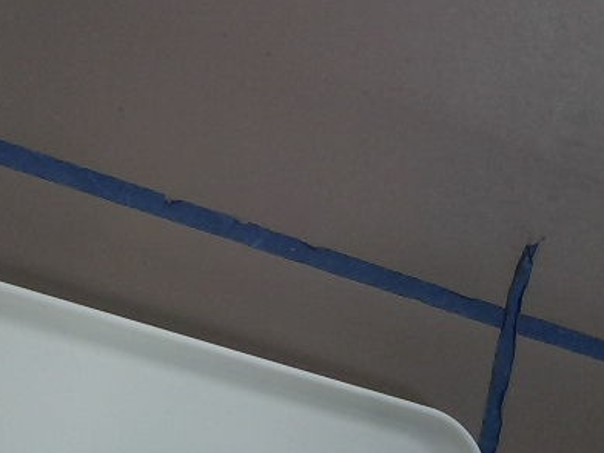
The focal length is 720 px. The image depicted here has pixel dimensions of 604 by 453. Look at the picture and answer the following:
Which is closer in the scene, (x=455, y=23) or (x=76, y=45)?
(x=76, y=45)

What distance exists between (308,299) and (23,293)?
0.380 feet

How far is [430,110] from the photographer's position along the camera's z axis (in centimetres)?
34.2

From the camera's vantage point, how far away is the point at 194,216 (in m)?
0.298

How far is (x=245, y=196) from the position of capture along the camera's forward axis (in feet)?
1.004

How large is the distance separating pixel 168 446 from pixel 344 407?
0.243 feet

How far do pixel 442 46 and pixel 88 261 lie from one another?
195 millimetres

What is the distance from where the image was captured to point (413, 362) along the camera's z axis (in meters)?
0.317

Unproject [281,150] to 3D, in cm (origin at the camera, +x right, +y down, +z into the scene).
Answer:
(-0.9, -3.3, 31.5)

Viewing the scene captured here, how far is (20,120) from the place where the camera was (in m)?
0.282

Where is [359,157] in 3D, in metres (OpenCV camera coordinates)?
(0.026, -0.031, 0.326)

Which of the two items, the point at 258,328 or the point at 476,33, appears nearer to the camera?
the point at 258,328

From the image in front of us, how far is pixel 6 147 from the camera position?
0.915 feet

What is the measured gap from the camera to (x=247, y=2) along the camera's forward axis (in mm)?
323

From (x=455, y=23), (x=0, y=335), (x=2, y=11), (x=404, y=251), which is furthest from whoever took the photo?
(x=455, y=23)

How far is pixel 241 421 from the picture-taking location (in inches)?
11.25

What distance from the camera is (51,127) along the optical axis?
28.6 cm

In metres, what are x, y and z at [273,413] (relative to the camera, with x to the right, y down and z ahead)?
(-0.012, 0.077, 0.290)

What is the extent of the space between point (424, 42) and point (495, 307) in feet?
0.424

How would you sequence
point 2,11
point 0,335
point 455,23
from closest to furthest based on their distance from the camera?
point 0,335 → point 2,11 → point 455,23

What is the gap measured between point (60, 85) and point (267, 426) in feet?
0.533

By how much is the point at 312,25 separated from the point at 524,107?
113mm

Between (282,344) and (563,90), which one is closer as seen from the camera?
(282,344)
